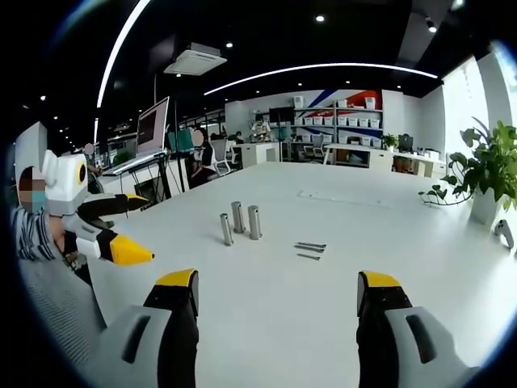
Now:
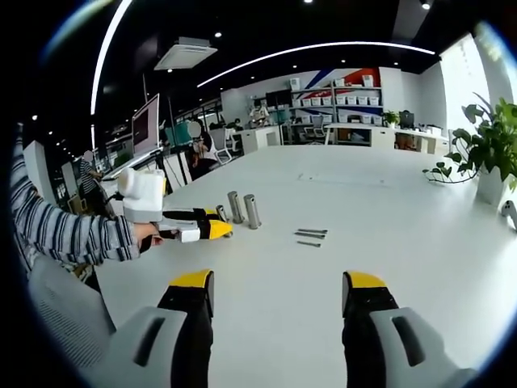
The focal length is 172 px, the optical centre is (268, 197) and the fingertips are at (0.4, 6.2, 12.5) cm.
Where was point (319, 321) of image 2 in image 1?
[319, 328]
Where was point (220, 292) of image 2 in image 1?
[217, 297]
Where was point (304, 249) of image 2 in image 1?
[304, 262]
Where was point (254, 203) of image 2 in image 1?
[257, 214]
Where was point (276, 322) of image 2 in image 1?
[277, 328]
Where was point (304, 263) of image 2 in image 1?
[304, 274]
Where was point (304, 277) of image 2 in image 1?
[304, 287]
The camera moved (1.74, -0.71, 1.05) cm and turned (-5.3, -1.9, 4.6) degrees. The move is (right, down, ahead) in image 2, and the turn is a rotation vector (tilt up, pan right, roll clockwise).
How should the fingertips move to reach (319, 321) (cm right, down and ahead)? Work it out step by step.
Same point in image 1: (319, 328)
Lens distortion: too large to triangulate
Depth ≈ 14.6 cm
Right of the camera ≈ 5.5 cm
Down from the camera ≈ 13.5 cm
From the fingertips = (right, down, depth) - fingertips = (5.5, 13.5, 14.6) - (0.4, 6.2, 12.5) = (5.1, 7.3, 2.1) cm
Between the fingers? no
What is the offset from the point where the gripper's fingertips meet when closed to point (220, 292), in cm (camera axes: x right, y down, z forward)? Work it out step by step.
Same point in image 1: (217, 297)
Lens distortion: too large to triangulate
Depth ≈ 20.0 cm
Right of the camera ≈ -6.6 cm
Down from the camera ≈ 12.7 cm
From the fingertips = (right, down, depth) - fingertips = (-6.6, 12.7, 20.0) - (0.4, 6.2, 12.5) = (-7.0, 6.5, 7.5) cm
Between the fingers? no
